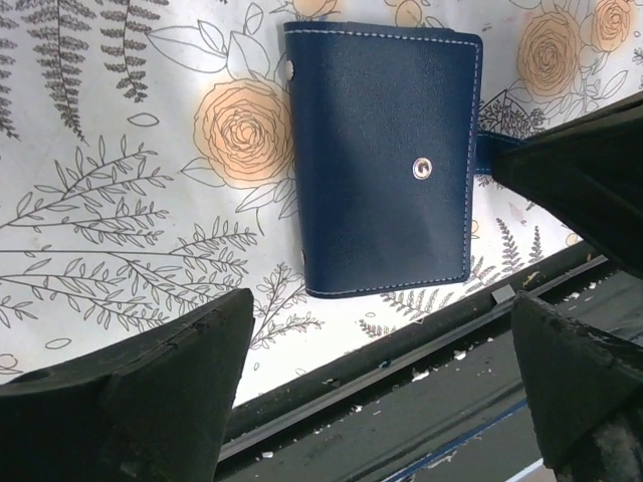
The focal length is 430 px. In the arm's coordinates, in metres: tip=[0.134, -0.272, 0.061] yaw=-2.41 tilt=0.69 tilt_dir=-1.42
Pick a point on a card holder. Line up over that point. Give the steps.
Card holder: at (384, 84)
Where the gripper would land: (346, 269)
Gap right in the image ≈ 0.017 m
Gap up in the image ≈ 0.071 m
Image right, in the arm's axes = (cos(yaw), sin(yaw)) = (cos(-2.41), sin(-2.41)) = (-0.744, -0.668)
Image up, in the arm's axes = (-sin(yaw), cos(yaw)) = (0.668, -0.744)
Move = gap right × image right + gap up × image up = 0.017 × (-0.744, -0.668) + 0.071 × (0.668, -0.744) = (0.035, -0.064) m
New position = tip + move = (0.134, -0.272) + (0.035, -0.064) = (0.169, -0.336) m
Distance to move = √(0.035² + (-0.064)²) = 0.073 m
Lined up to begin with (within 0.02 m)? 0.073 ≥ 0.02, so no
